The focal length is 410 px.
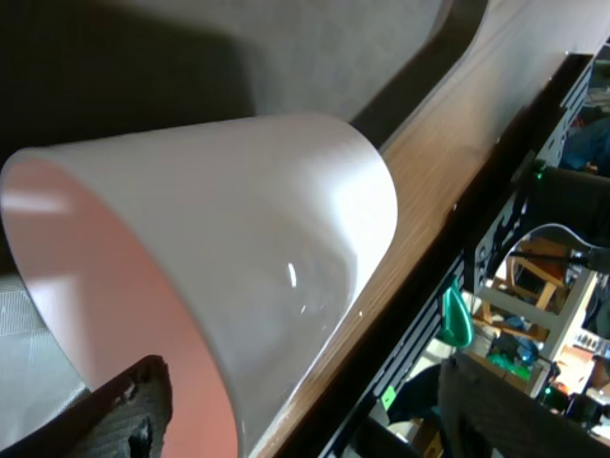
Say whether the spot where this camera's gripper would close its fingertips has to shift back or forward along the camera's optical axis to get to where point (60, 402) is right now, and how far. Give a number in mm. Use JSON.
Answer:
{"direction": "forward", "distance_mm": 30}

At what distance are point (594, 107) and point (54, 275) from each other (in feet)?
9.873

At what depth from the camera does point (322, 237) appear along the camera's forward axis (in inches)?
3.84

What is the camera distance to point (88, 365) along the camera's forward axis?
0.395 feet

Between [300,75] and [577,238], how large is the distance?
0.294 metres

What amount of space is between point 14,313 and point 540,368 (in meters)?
1.498

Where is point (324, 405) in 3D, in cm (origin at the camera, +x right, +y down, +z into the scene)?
(1.2, 11.0, 25.7)

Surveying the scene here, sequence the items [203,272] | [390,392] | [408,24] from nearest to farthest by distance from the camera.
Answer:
[203,272] < [408,24] < [390,392]

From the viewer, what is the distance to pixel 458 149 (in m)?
0.296

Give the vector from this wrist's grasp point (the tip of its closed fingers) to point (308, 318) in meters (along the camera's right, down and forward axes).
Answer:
(0.002, -0.014, -0.003)

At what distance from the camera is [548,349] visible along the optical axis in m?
1.343

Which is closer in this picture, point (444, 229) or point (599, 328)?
point (444, 229)

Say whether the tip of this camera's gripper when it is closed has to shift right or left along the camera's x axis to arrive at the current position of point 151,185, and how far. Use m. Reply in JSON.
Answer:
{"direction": "left", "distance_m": 0.028}

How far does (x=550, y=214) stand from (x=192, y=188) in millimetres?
352

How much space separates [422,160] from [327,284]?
7.29 inches

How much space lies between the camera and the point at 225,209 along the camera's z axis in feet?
0.276

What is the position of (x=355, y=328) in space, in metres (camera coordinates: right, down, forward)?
(0.032, 0.064, 0.264)

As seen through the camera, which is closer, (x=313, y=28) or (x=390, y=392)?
(x=313, y=28)

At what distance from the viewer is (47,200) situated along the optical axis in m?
0.096

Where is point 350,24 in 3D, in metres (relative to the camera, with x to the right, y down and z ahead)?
(0.018, -0.082, 0.166)

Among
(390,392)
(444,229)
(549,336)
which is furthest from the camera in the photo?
(549,336)

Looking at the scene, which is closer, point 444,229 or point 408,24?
point 408,24

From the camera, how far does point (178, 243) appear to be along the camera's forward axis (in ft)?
0.244

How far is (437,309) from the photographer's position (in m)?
0.313

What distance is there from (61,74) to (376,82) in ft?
0.444

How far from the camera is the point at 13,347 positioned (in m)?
0.109

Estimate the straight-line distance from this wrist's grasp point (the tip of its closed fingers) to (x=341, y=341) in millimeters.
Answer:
166
